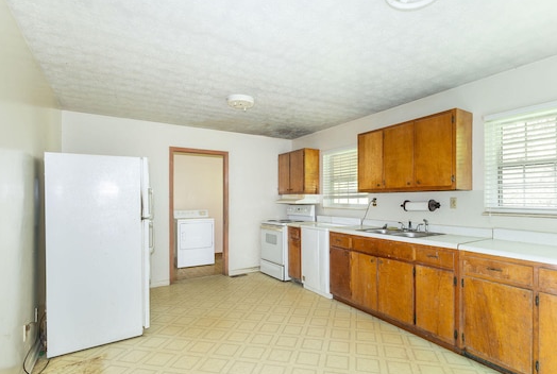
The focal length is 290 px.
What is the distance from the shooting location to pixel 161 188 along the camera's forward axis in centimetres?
437

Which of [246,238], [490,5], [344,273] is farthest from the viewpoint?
[246,238]

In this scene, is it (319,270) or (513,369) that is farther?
(319,270)

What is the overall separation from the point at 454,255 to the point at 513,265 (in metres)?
0.41

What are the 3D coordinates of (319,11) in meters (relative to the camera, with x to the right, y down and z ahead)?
(0.26, -1.09, 1.84)

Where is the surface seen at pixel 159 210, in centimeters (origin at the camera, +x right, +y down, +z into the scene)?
(-178, 37, 433)

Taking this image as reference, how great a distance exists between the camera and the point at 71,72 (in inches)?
106

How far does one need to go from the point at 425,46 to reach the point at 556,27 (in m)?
0.80

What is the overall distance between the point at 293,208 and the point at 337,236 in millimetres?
1744

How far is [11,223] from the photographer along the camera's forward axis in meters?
1.87

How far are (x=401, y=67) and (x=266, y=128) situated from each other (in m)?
2.51

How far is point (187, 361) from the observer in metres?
2.29

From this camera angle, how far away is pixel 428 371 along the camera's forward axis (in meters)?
2.13

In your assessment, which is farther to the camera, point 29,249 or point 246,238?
point 246,238

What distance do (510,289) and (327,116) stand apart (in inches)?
113

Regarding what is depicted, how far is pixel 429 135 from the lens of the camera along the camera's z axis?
9.52 ft

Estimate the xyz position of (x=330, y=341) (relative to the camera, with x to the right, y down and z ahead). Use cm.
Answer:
(47, 142, 259)

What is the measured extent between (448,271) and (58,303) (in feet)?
10.8

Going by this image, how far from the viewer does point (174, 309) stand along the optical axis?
3.38 meters

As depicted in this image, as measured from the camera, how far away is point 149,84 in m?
2.98

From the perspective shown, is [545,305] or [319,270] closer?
[545,305]

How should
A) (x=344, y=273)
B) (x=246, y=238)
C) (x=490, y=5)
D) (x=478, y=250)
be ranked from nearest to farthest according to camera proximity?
(x=490, y=5) < (x=478, y=250) < (x=344, y=273) < (x=246, y=238)

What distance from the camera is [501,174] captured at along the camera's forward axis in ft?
8.94
